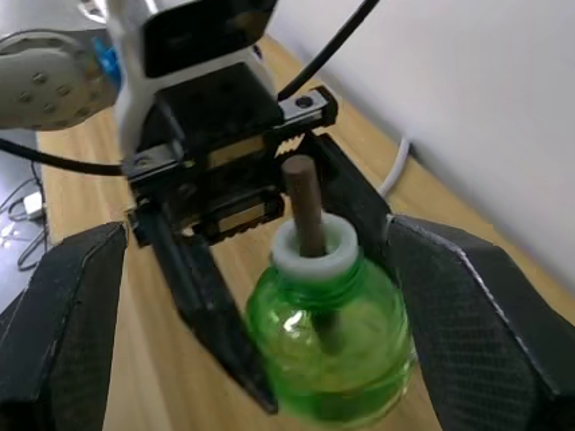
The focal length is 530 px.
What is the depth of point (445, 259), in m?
0.079
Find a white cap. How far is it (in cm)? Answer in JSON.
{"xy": [313, 269], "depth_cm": 14.2}
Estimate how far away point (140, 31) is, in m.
0.137
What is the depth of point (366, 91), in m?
0.489
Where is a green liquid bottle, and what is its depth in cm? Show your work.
Pixel: (340, 289)
Edge pixels: (285, 223), (372, 421)
Size in pixels = √((372 − 285)² + (421 − 223)²) = 216 px
Actual size ≈ 6.2 cm
Distance = focal length × actual size ÷ size in pixels = 530 × 6.2 ÷ 216 = 15.2 cm
